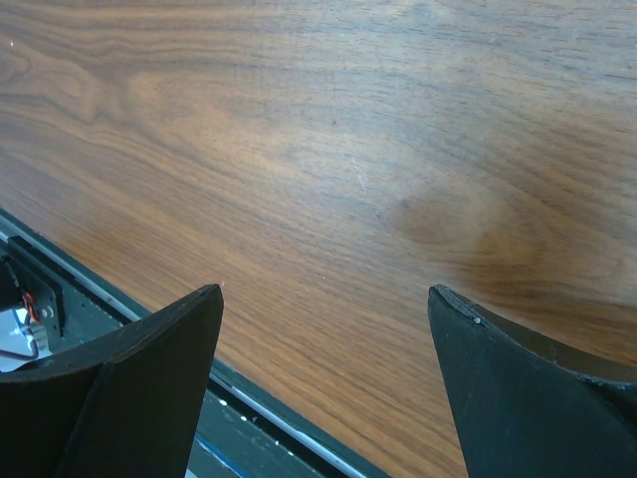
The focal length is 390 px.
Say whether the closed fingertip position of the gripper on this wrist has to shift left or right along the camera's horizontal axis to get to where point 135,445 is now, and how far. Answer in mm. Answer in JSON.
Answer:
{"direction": "left", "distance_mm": 39}

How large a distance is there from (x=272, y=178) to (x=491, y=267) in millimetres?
130

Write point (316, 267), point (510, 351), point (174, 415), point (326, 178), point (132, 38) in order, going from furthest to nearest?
point (132, 38) → point (316, 267) → point (326, 178) → point (174, 415) → point (510, 351)

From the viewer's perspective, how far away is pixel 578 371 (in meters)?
0.066

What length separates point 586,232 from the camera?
154 mm

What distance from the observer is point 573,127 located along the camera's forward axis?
147mm

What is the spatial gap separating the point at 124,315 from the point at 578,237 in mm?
386

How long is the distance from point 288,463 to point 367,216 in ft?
0.689

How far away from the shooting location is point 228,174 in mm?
252

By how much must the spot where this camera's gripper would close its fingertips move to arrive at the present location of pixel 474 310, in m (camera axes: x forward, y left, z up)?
(-0.038, -0.044, -0.001)

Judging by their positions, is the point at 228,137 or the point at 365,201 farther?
the point at 228,137

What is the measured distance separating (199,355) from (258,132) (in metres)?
0.147

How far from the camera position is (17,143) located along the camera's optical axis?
0.408 m

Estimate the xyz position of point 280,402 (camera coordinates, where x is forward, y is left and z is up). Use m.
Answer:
(0.289, 0.034, -0.117)

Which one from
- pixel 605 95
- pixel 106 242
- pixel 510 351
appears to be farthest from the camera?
pixel 106 242

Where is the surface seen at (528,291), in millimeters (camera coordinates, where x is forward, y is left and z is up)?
(172, -89, -20)

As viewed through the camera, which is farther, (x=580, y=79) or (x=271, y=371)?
(x=271, y=371)

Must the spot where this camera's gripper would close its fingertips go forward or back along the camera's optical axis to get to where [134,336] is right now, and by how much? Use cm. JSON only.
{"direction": "back", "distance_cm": 5.7}

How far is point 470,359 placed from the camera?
0.344 ft

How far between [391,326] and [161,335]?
14.4 cm

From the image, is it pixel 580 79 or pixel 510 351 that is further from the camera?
pixel 580 79

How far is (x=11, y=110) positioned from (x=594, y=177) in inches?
19.80

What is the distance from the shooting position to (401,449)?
237 mm

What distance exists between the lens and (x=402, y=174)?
189 mm

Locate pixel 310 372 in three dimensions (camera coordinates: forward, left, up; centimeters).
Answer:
(26.1, 1.1, -8.5)

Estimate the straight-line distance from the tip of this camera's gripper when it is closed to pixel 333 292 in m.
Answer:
0.083

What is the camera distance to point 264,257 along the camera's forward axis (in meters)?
0.255
